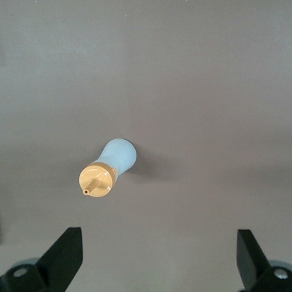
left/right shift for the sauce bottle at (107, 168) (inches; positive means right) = -3.9
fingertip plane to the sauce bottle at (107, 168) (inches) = 10.1
